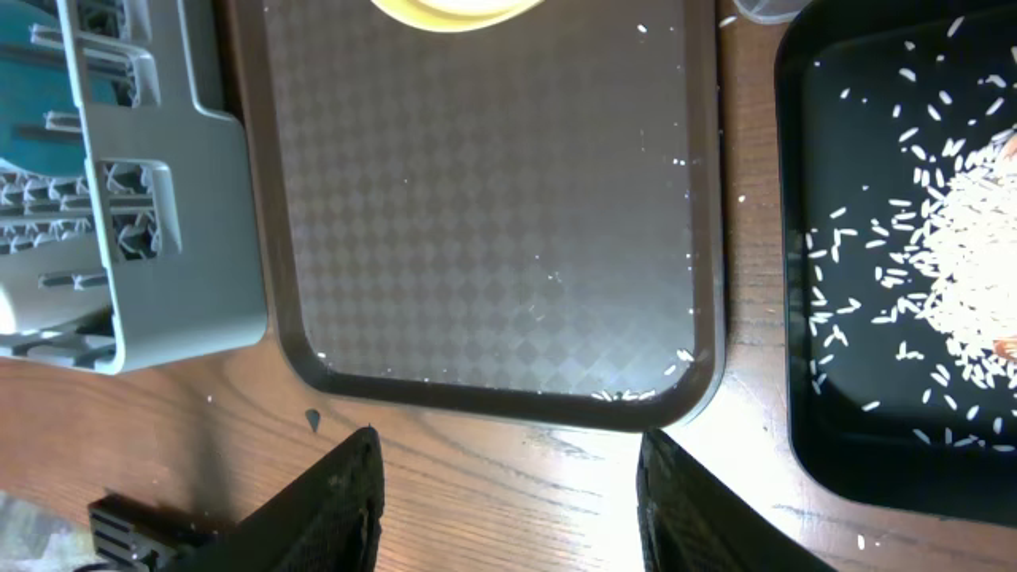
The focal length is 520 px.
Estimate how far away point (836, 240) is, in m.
0.214
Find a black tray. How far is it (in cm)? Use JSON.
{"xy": [860, 450], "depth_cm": 21.9}
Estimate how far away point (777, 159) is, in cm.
21.9
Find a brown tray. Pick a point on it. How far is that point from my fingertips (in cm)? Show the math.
Where the fingertips would meet: at (502, 473), depth: about 9.5 cm
Brown tray: at (488, 161), depth: about 28.4 cm
Ahead = object depth - fingertip depth = 28.4 - 9.5 = 18.9 cm
Right of the fingertips: about -0.8 cm
Down from the fingertips: about -10.2 cm
Straight-line distance = sqrt(ahead^2 + right^2 + down^2) = sqrt(18.9^2 + (-0.8)^2 + (-10.2)^2) = 21.5 cm
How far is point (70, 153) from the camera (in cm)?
34.2
